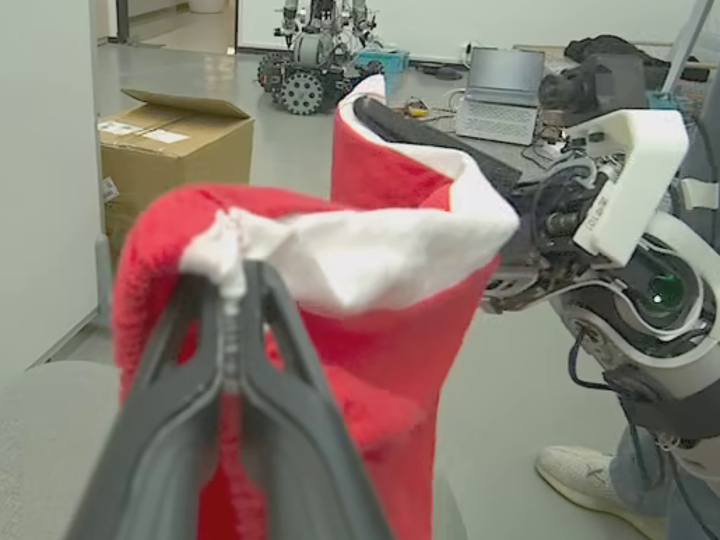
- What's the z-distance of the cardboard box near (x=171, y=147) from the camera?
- ~1.25 m
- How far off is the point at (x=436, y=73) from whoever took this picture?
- ~3.27 m
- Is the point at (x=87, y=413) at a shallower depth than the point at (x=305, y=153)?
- yes
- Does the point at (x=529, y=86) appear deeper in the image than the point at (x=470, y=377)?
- yes
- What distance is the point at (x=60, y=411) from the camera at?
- ~0.63 m
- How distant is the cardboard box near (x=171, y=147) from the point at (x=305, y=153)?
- ~1.20 m
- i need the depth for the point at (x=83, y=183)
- ~1.15 m
